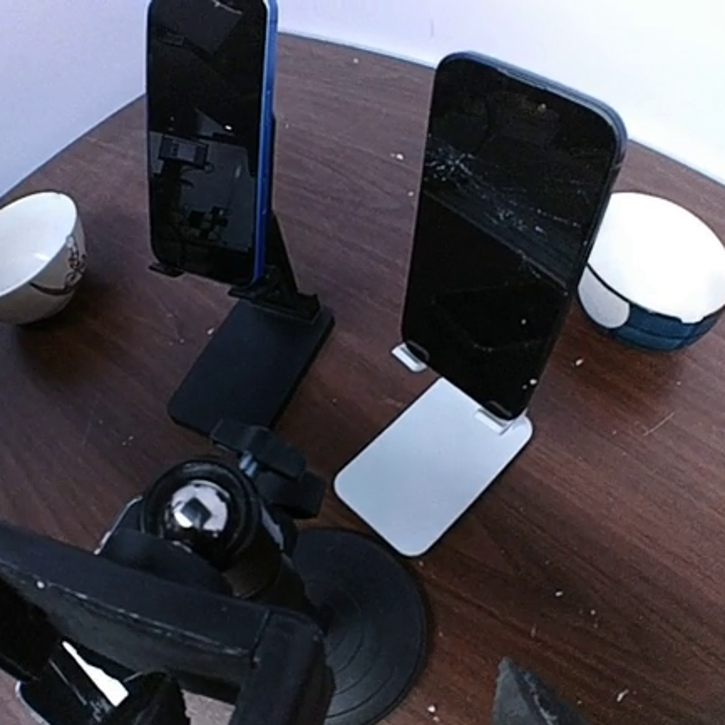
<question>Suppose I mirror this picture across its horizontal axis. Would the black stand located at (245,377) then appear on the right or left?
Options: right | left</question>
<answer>left</answer>
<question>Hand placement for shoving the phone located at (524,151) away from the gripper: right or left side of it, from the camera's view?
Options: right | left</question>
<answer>left</answer>
